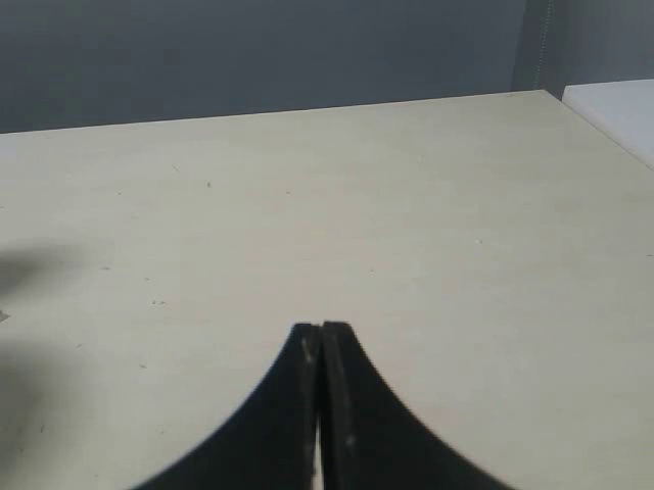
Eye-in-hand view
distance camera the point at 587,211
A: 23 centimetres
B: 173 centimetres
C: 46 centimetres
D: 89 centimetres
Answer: C: 46 centimetres
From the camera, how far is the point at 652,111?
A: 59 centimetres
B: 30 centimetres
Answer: A: 59 centimetres
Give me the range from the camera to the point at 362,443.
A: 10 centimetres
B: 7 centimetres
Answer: B: 7 centimetres
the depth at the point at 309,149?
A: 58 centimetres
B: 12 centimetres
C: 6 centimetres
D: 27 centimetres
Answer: A: 58 centimetres
